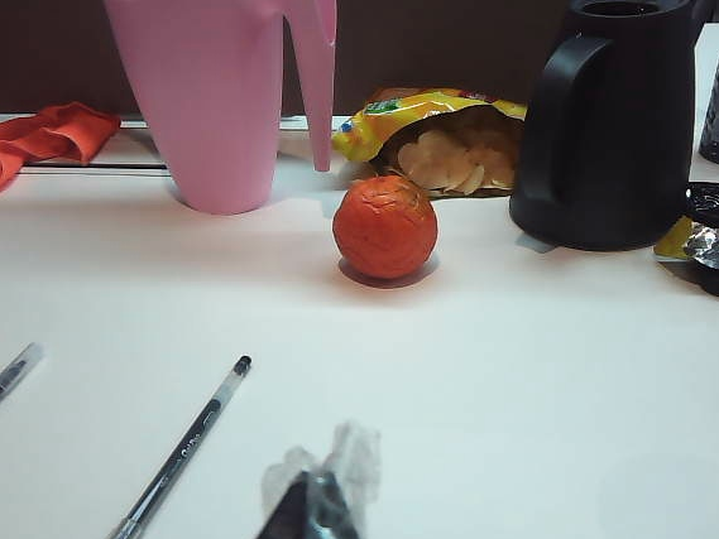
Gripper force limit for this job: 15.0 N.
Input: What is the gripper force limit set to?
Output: 15.0 N
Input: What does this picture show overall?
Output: A white tabletop seen from a gripper's camera holds a pink pitcher, a round orange-red object, an open yellow snack bag, a black jug and some pens.
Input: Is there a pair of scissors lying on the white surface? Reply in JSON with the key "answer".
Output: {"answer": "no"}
Input: What's the distance from my viewpoint to the black kettle at pixel x=609, y=116, in inches? Leave out the unit.
Output: 15.4
Input: Distance from pixel x=474, y=111 to the black kettle at pixel x=609, y=116, in inches? Leave out the unit.
Output: 7.0
